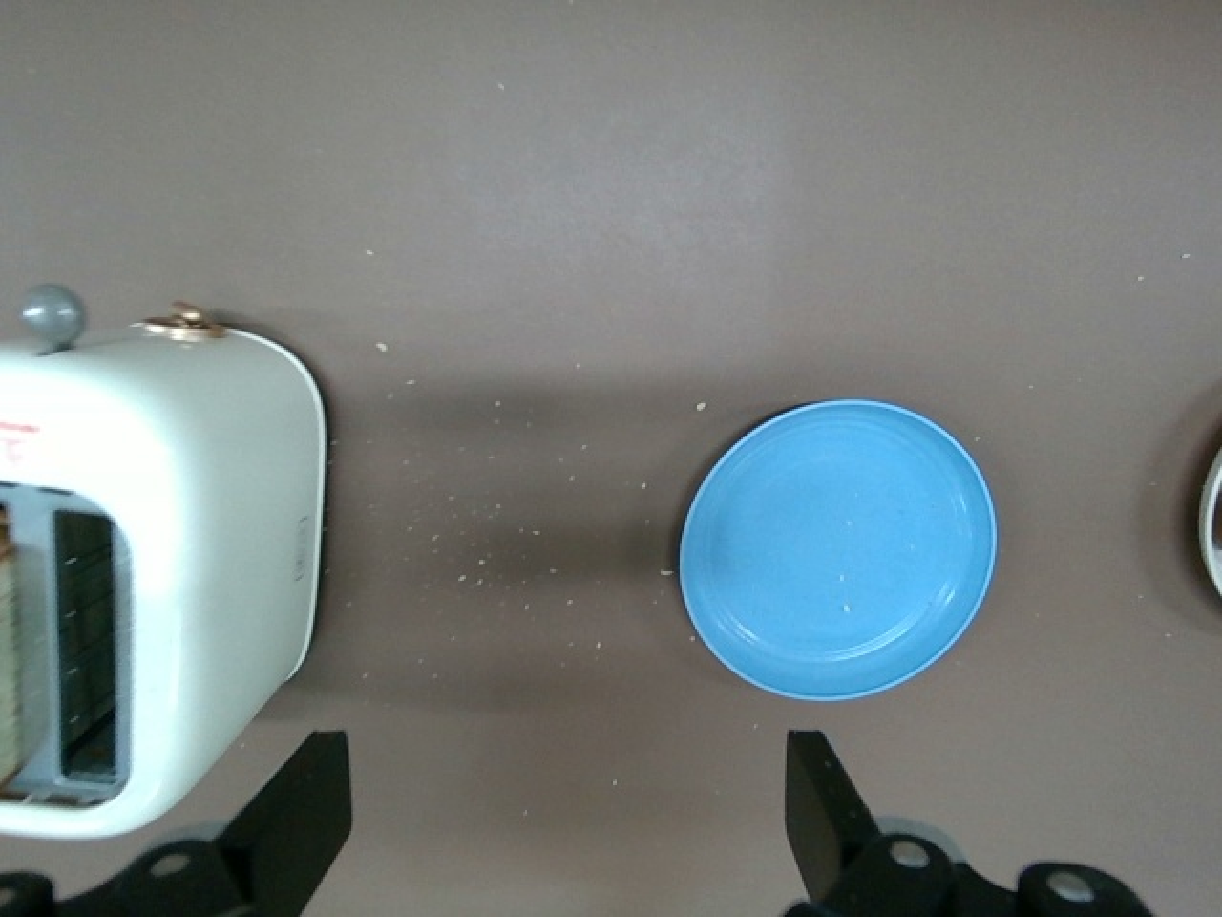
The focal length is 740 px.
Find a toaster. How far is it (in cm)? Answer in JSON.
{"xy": [163, 440], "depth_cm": 30.0}
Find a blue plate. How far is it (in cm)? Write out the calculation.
Pixel: (837, 554)
Edges: (680, 551), (995, 551)
Size in pixels = 995 - 680 = 315 px
True size ≈ 20.1 cm
Depth = focal length · true size / size in pixels = 740 · 20.1 / 315 = 47.2 cm
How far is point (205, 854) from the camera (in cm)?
10.6
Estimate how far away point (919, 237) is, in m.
0.441
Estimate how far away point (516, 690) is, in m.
0.505
